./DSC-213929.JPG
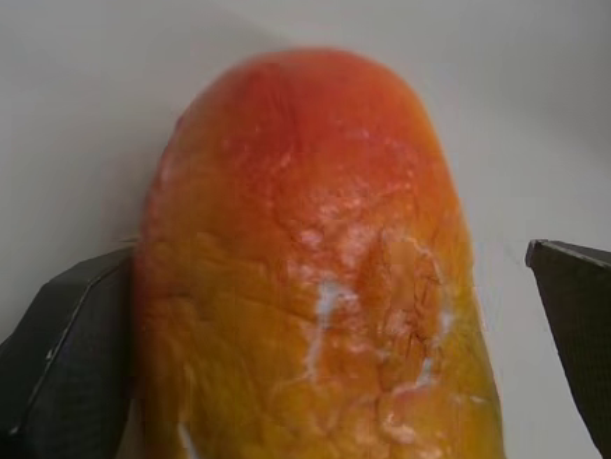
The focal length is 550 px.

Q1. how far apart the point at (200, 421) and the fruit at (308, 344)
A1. My estimate is 0.6 inches.

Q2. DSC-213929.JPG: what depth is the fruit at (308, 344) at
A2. Its depth is about 2.7 inches.

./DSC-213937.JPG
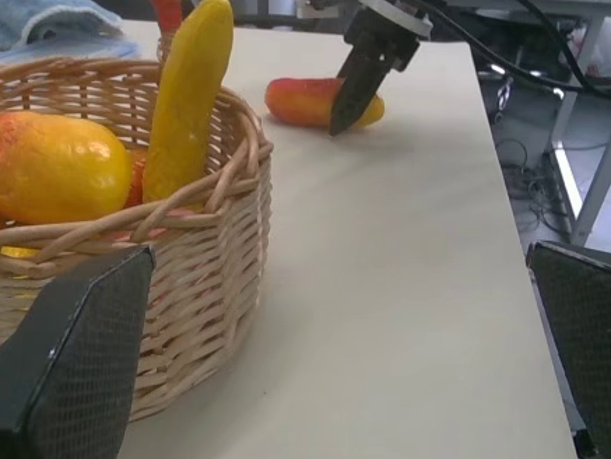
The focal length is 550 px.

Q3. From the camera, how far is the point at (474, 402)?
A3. About 10.5 inches.

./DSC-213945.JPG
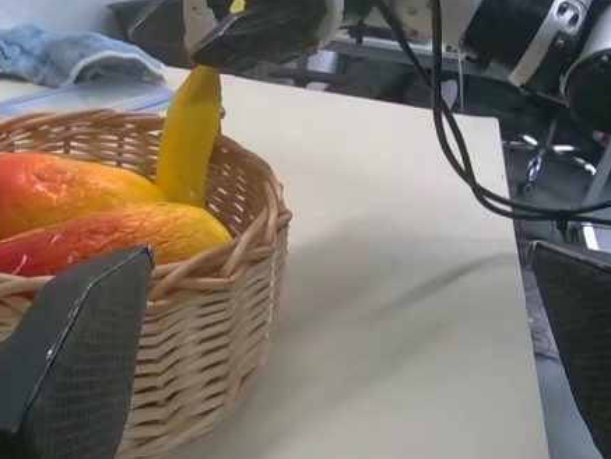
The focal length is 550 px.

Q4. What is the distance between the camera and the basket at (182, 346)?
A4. 8.3 inches, roughly.

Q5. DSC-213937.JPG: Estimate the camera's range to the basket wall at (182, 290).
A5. About 8.1 inches from the camera.

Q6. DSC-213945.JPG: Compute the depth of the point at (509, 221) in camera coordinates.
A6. Depth: 20.2 inches.

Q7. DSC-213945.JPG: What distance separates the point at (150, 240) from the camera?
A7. About 9.1 inches.

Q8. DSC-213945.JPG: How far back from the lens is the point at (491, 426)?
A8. Looks like 11.8 inches.

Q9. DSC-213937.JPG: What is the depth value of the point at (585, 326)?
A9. Its depth is about 3.4 inches.

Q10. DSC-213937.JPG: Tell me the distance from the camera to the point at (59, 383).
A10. Looks like 2.4 inches.

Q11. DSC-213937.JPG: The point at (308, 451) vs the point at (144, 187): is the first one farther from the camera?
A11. no

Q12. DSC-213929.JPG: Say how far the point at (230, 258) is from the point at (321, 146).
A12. About 0.8 inches apart.

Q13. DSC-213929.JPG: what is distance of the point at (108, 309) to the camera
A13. The depth is 3.0 inches.

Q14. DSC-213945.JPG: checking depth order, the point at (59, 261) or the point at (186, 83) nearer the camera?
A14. I'd say the point at (59, 261).

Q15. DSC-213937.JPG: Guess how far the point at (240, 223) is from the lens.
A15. Around 8.7 inches.

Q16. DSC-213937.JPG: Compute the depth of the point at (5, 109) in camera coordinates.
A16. I'd estimate 12.5 inches.

